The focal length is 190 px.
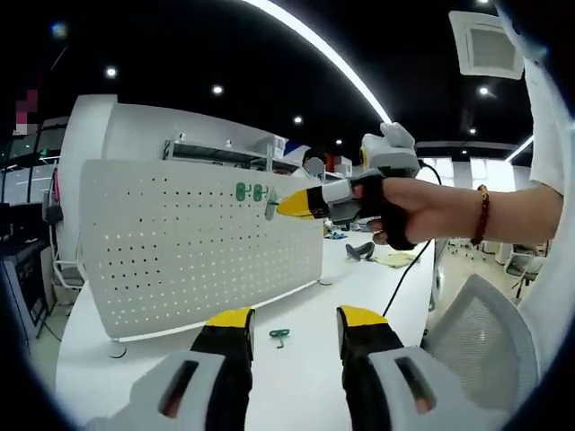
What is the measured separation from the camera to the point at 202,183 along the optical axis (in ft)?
1.204

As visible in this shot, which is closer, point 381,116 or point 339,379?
point 339,379

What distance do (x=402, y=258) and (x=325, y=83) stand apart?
284.5 cm

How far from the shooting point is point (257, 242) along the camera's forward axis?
0.485 m

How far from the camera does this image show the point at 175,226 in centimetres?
32.9

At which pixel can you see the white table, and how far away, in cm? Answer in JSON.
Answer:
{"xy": [305, 377], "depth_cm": 23.7}

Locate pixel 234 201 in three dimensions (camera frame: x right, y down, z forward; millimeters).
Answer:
(-134, -43, 429)

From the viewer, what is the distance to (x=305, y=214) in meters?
0.220

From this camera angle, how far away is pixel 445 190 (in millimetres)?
147

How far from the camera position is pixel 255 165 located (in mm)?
3286

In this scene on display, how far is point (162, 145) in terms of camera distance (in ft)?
6.881

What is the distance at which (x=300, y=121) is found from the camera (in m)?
3.826

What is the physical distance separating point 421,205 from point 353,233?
6.427ft

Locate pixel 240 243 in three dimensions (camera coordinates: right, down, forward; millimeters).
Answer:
(-126, 58, 446)

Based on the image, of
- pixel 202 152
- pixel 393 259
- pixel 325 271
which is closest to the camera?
pixel 325 271

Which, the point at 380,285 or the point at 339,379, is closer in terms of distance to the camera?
the point at 339,379

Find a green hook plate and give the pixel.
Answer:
[270, 203]

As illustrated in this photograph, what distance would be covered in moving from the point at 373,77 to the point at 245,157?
7.867ft

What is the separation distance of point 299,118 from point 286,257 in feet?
12.580

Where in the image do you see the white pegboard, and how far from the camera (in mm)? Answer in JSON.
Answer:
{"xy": [180, 251], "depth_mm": 338}
